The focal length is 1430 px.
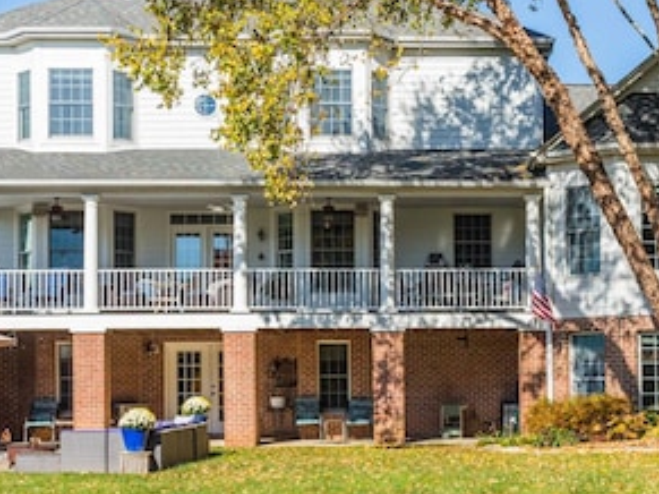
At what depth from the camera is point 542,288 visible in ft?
92.2

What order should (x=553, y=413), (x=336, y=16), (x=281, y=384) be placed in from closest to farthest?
(x=336, y=16)
(x=553, y=413)
(x=281, y=384)

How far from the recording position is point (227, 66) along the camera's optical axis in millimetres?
21369

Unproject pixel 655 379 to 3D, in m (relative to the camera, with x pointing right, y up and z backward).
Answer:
(6.29, -2.55, -27.50)

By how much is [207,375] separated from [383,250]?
5696mm

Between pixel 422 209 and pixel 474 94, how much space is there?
2.73 meters

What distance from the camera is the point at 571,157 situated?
27.5m

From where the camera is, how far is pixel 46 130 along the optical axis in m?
29.6

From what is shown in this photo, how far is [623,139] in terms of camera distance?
75.1 ft

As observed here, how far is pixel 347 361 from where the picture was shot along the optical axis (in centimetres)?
3069

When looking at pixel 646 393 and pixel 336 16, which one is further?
pixel 646 393

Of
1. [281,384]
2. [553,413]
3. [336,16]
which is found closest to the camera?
[336,16]

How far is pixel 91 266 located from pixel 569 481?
13181 millimetres

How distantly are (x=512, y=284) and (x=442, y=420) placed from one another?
3.16 metres

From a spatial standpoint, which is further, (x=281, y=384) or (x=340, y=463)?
(x=281, y=384)

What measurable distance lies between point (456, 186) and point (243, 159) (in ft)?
14.4

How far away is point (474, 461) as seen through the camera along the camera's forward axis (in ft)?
71.0

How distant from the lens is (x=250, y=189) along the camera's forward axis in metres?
27.7

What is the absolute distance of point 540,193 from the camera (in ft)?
92.6

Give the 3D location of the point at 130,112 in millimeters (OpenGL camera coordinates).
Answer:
(-4150, 2812, -29864)

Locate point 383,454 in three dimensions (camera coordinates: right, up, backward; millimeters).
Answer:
(915, -3458, -24102)

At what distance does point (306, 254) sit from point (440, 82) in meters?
4.73
